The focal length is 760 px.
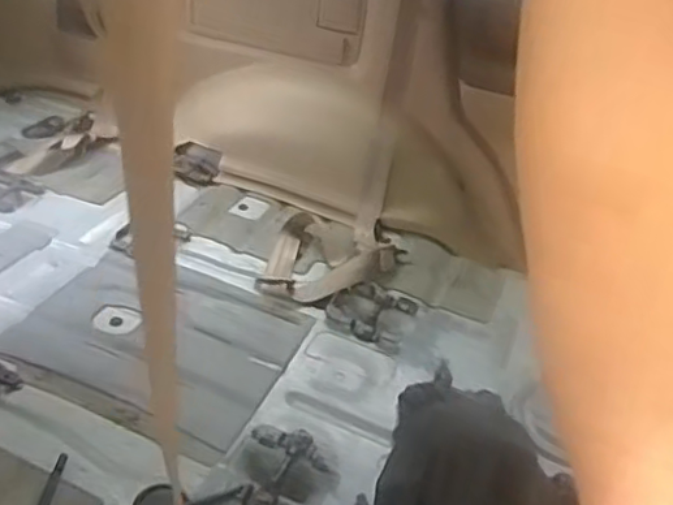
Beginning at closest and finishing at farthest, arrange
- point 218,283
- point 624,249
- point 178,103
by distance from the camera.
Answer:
point 624,249 < point 218,283 < point 178,103

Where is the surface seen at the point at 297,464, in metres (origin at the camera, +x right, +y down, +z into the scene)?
(-0.054, 0.285, 1.058)

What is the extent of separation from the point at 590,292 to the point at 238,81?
1.538 meters

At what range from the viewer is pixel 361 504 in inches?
40.12

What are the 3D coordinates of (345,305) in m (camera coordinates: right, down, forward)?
(0.016, 0.090, 1.354)

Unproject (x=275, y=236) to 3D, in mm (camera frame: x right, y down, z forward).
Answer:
(-121, -35, 1488)

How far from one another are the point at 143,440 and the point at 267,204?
64.1cm

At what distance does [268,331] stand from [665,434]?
1092 mm

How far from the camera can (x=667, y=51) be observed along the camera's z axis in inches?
7.88

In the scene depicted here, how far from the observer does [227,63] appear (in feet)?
5.552

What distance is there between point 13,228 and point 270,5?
724mm

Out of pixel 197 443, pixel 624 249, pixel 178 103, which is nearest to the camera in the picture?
pixel 624 249

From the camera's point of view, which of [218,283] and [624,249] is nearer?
[624,249]

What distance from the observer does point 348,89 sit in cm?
165.5

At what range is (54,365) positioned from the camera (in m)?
1.137

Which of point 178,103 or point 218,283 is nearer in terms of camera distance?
point 218,283

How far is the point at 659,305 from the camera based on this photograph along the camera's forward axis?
206 mm

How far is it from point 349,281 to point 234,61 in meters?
0.623

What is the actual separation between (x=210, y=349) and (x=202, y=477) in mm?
237

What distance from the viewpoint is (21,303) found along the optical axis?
127.3cm

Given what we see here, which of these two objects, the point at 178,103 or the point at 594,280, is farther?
the point at 178,103

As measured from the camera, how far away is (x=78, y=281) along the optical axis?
4.340ft

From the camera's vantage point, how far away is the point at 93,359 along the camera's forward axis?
1.145 meters
